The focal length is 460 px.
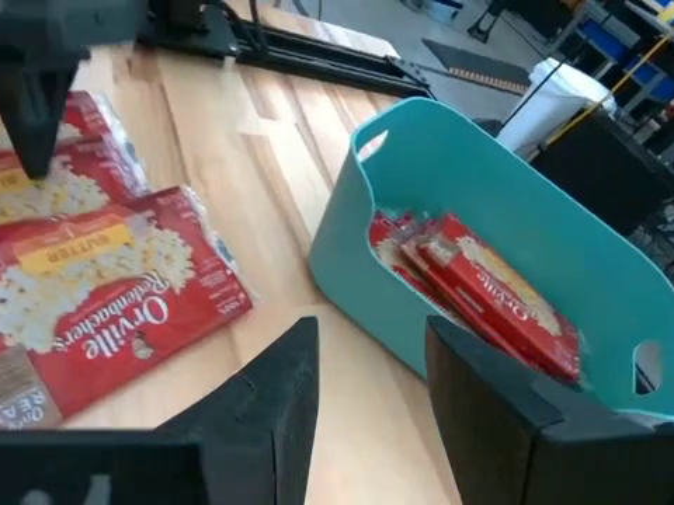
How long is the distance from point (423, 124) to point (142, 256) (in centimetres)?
25.8

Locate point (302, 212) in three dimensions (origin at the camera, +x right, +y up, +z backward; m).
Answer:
(-0.031, 0.036, -0.412)

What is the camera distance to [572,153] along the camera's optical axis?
7.181ft

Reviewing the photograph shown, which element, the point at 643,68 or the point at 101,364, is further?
the point at 643,68

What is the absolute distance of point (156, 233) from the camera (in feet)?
0.971

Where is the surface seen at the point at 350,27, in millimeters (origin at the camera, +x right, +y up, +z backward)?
(90, 1524, -3063)

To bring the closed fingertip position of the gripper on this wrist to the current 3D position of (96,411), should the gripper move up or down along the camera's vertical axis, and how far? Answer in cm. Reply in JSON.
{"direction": "down", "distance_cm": 6.5}

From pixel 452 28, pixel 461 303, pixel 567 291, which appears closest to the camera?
pixel 461 303

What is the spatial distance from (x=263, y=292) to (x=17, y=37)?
0.675 ft

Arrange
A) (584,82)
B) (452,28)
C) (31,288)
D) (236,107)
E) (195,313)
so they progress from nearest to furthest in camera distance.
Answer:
(31,288) < (195,313) < (236,107) < (584,82) < (452,28)

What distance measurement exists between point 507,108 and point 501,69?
2.807 ft

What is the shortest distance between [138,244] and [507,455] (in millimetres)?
268

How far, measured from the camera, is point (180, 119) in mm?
420

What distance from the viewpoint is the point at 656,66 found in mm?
2379

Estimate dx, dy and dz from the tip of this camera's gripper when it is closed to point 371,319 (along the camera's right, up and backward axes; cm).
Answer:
(1.5, -3.0, -22.5)

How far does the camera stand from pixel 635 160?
204.4 centimetres

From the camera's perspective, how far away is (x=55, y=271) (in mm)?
252

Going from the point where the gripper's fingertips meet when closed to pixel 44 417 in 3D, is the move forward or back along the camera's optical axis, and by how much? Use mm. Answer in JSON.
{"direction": "forward", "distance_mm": 108}

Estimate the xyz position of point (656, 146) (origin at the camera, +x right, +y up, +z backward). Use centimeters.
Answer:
(168.2, 55.8, -237.7)

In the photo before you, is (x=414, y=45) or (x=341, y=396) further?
(x=414, y=45)

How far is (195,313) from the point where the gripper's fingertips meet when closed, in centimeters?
20.4

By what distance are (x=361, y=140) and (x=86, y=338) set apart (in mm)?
211

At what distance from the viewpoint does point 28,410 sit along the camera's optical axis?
21.5 cm

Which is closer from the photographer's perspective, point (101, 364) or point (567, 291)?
point (101, 364)

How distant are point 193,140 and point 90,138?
0.102m

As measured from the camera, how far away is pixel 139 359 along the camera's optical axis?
255mm

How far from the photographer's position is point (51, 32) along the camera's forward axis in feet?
0.627
